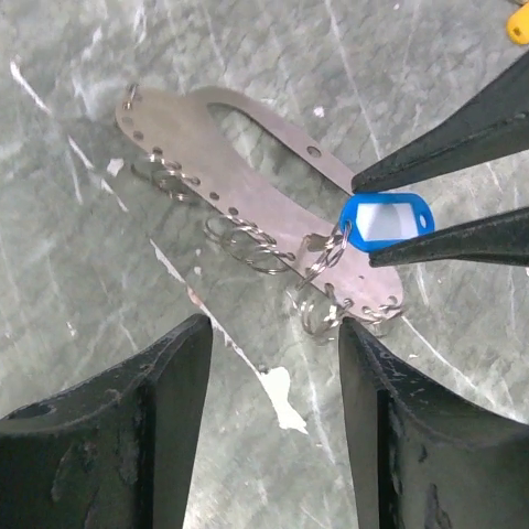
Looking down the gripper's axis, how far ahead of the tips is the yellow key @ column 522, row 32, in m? Approximately 0.253 metres.
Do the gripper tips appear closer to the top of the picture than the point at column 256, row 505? Yes.
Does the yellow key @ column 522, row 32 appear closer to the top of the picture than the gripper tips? Yes.
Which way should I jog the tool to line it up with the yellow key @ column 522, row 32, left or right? Right.
